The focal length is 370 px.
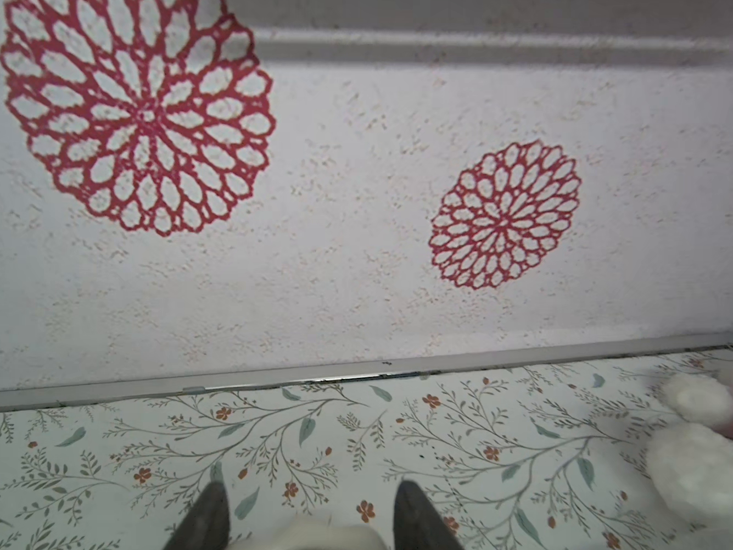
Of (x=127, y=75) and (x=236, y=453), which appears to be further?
(x=236, y=453)

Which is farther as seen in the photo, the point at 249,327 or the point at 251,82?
the point at 249,327

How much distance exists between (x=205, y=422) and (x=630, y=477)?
42.8 cm

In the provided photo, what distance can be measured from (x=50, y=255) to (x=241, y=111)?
0.726ft

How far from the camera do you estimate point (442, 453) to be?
14.92 inches

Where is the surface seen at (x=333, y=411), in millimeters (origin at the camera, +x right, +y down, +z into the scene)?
(-39, 142, 400)

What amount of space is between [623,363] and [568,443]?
167mm

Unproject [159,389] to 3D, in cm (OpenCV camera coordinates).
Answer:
(-24.5, 12.7, 40.1)

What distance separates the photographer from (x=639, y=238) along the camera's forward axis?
49.5 cm

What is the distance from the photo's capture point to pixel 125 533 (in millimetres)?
278

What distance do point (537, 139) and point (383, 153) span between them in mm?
153

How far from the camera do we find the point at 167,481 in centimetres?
31.5

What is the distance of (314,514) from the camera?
314 mm

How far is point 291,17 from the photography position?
0.273 m

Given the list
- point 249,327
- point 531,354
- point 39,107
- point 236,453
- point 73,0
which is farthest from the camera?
point 531,354

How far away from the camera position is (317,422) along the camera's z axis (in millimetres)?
386

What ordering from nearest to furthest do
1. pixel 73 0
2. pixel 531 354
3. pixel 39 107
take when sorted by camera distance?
pixel 73 0 → pixel 39 107 → pixel 531 354

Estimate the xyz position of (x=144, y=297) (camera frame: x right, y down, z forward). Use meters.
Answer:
(-0.233, 0.022, 0.358)

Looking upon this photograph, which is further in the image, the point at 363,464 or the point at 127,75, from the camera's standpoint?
the point at 363,464

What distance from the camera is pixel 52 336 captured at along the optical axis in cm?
35.0

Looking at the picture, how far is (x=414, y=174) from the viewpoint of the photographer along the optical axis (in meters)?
0.370

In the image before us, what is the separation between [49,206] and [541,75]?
443 millimetres

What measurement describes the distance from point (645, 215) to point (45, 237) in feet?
2.084
